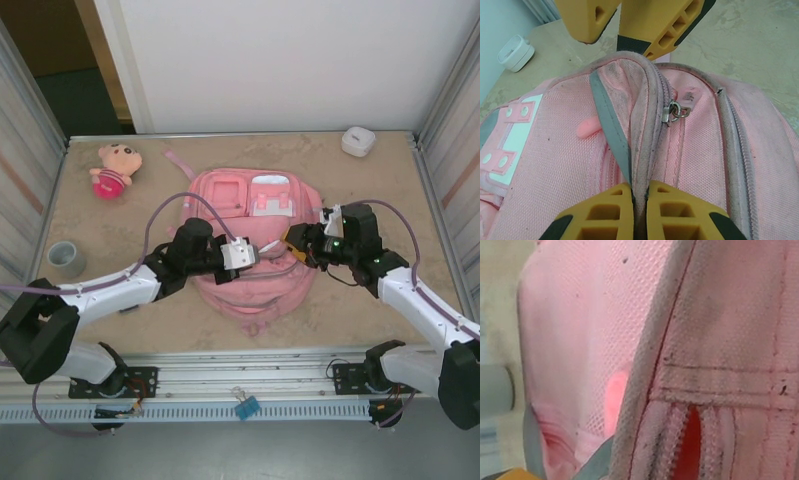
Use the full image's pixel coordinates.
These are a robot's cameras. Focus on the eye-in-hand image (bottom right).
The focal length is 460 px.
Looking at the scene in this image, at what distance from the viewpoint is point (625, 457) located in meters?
0.090

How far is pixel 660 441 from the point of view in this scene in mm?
91

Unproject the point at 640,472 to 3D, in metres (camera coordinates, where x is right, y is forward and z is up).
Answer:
(0.000, 0.089, -0.022)

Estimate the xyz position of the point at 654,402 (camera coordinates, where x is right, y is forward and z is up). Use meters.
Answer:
(0.003, 0.091, -0.008)

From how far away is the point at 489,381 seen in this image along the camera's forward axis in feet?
1.974

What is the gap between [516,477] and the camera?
17.6 centimetres

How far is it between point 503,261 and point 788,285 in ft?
1.825

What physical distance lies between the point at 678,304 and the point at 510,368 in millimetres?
569

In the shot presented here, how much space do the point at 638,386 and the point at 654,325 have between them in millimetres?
12

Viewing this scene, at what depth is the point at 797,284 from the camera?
0.111m

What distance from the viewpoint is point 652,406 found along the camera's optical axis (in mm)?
91

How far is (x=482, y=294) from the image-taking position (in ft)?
2.328

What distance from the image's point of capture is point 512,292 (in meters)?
0.592
